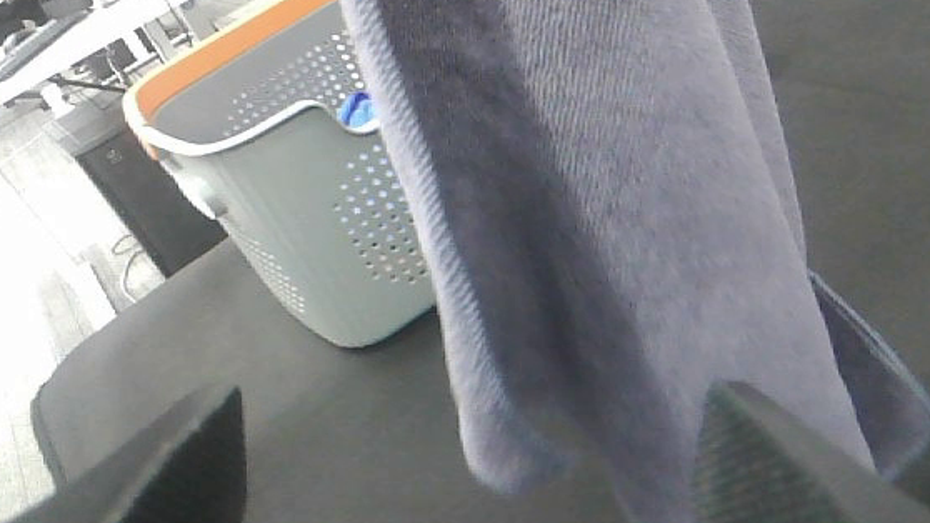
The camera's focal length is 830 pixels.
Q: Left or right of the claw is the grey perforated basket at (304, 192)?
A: left
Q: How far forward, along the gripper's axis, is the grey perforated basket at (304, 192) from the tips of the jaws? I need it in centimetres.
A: 40.1 centimeters
